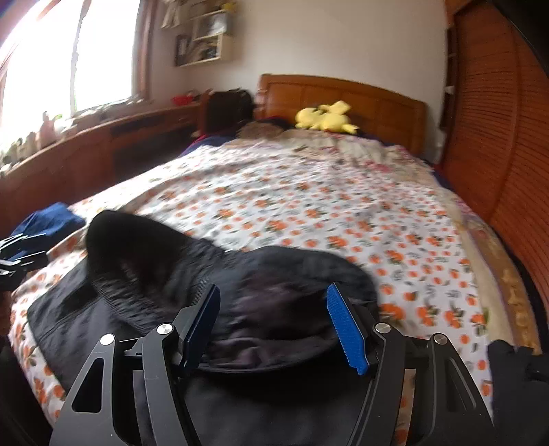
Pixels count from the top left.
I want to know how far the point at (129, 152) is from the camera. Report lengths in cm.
About 108.4 cm from the camera.
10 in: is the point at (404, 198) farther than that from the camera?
yes
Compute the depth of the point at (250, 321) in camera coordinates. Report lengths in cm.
The depth is 22.9 cm.
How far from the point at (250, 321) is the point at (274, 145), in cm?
Estimated: 112.3 cm.
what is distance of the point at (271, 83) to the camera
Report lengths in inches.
About 60.1 in from the camera.
